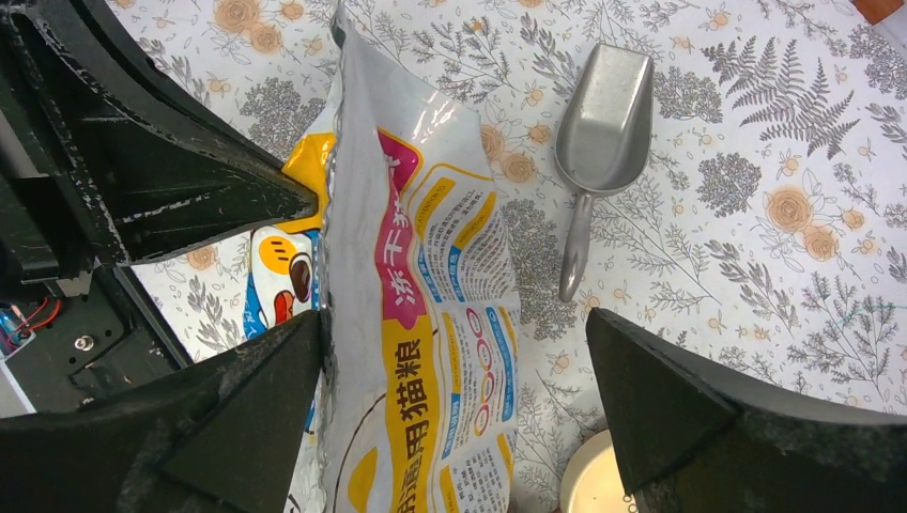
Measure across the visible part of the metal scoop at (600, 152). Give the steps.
Physical size ≈ 23.2 cm
Edges: (563, 301), (626, 51)
Size in the image = √((626 - 563)² + (301 - 51)²) = 258 px
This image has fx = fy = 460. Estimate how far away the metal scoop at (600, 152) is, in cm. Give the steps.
Distance = focal length · physical size / size in the image = 460 · 23.2 / 258 = 41.4 cm
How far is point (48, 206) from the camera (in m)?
0.157
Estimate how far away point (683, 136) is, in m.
0.432
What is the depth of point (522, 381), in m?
0.413
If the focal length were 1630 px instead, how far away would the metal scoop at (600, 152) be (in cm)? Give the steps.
Distance = focal length · physical size / size in the image = 1630 · 23.2 / 258 = 146.6 cm
